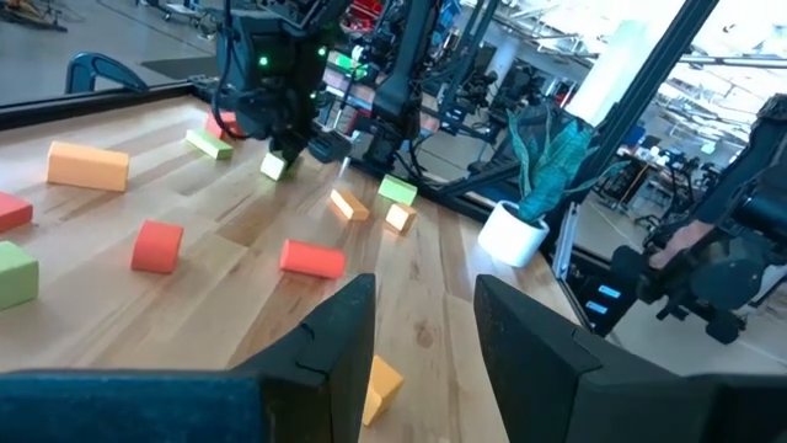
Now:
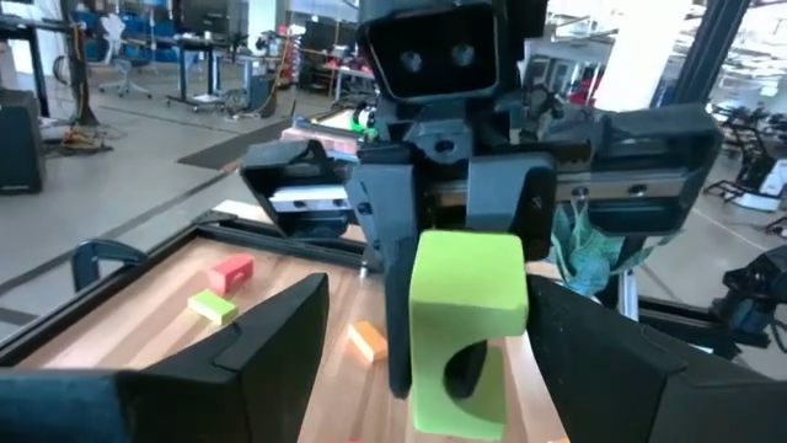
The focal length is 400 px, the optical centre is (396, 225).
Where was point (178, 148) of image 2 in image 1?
[142, 50]
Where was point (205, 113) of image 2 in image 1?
[177, 24]
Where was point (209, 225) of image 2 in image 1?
[204, 86]
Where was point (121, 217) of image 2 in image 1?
hidden
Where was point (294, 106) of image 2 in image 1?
hidden
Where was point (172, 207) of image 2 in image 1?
hidden
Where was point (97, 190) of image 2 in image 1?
[42, 67]
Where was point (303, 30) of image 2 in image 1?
out of view
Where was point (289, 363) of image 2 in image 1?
on the gripper
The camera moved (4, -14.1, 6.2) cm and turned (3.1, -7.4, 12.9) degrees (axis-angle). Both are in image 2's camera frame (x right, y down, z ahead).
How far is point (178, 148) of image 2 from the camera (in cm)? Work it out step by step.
In image 1: (142, 50)
Lens distortion: small
Without the rotation = (142, 50) rotated by (-3.1, 7.4, -12.9) degrees = (186, 136)
Shift in y = 136 - 148 = -12 px
Pixels from centre = 136 - 225 = -89 px
Depth = (focal length * move down - pixels from centre * move ahead) / shift = (400 * (-14.1) - (-89) * 6.2) / (-12) = (-5640 - (-551.8)) / (-12) = -5088.2 / (-12) = 424.0 cm
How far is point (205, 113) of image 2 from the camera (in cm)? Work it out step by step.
In image 1: (177, 24)
Lens distortion: small
Without the rotation = (177, 24) rotated by (-3.1, 7.4, -12.9) degrees = (211, 105)
Shift in y = 105 - 113 = -8 px, too small to triangulate
Depth by eye ≈ 554.5 cm
